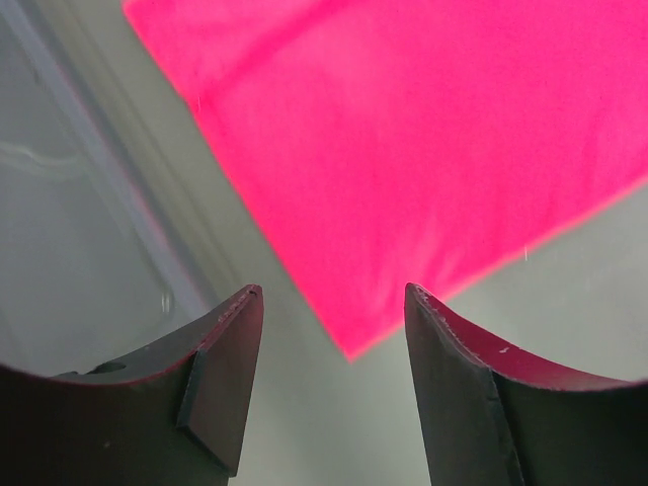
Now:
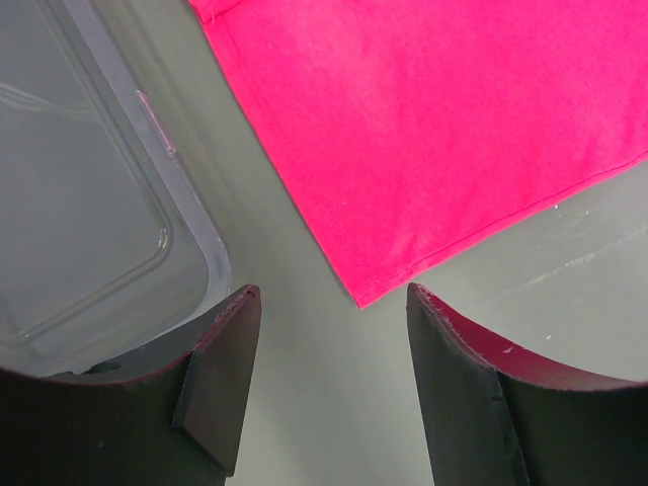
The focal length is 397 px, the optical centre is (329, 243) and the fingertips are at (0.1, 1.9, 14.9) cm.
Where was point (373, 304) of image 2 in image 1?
[361, 354]
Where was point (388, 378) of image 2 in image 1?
[379, 423]
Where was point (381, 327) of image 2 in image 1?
[369, 375]
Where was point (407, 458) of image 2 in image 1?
out of view
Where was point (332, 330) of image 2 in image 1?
[324, 380]
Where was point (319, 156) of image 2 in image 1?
[302, 218]
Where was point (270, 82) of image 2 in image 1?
[254, 154]
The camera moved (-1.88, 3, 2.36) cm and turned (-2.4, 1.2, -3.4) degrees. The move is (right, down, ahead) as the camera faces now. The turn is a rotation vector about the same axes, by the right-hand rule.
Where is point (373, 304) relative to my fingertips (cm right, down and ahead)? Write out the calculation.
Same point in image 1: (361, 354)
Lens distortion: small
Without the rotation = (361, 354) rotated by (2.4, -1.2, 3.4) degrees = (346, 338)
Disparity in y = 338 - 304 = 34 px
Pixels from centre = 338 - 243 = 95 px
Depth = (focal length × move down - pixels from centre × move ahead) / disparity = (397 × 3 - 95 × 2.36) / 34 = (1191 - 224.2) / 34 = 966.8 / 34 = 28.4 cm
Right of the camera = (x - centre x) × depth / focal length = (373 - 329) × 28.4 / 397 = 3.1 cm
Down from the camera = (y - centre y) × depth / focal length = (304 - 243) × 28.4 / 397 = 4.4 cm
Offset = (right, down, depth) - fingertips = (3.1, 4.4, 28.4) - (0.1, 1.9, 14.9) = (3.0, 2.5, 13.5) cm
Would closing now pinch that exact spot? no
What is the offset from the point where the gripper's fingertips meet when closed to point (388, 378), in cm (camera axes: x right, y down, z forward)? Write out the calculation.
Same point in image 1: (379, 423)
Lens distortion: small
Without the rotation = (379, 423) rotated by (2.4, -1.2, 3.4) degrees = (360, 405)
Disparity in x = 360 - 388 = -28 px
Pixels from centre = 360 - 329 = 31 px
Depth = (focal length × move right - pixels from centre × move ahead) / disparity = (397 × (-1.88) - 31 × 2.36) / (-28) = (-746.36 - 73.16) / (-28) = -819.52 / (-28) = 29.3 cm
Right of the camera = (x - centre x) × depth / focal length = (388 - 329) × 29.3 / 397 = 4.4 cm
Down from the camera = (y - centre y) × depth / focal length = (378 - 243) × 29.3 / 397 = 10.0 cm
Offset = (right, down, depth) - fingertips = (4.4, 10.0, 29.3) - (0.1, 1.9, 14.9) = (4.3, 8.1, 14.4) cm
Would closing now pinch that exact spot? no
